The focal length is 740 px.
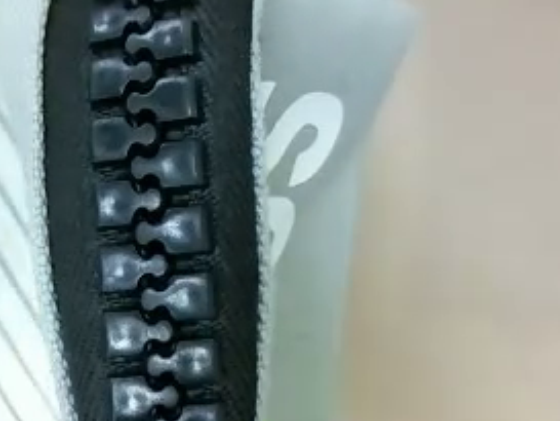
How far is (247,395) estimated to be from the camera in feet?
0.283

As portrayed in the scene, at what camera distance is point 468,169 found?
35.4cm

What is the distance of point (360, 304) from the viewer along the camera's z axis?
363mm

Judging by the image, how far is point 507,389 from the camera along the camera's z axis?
1.169 feet

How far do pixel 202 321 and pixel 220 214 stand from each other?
1.2cm

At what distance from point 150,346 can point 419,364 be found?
11.68 inches

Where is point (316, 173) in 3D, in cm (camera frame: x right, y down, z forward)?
(0.7, -0.7, 13.2)

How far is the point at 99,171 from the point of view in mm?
83

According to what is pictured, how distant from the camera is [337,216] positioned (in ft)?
0.450

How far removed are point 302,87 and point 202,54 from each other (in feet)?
0.143

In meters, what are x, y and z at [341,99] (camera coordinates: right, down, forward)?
(0.011, -0.019, 0.129)

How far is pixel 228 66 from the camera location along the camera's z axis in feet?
0.277

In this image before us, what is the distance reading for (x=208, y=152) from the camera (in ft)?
0.272

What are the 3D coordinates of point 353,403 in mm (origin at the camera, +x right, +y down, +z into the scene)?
(38, 96, 365)

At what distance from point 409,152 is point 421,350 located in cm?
9.5

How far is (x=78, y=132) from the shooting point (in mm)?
84
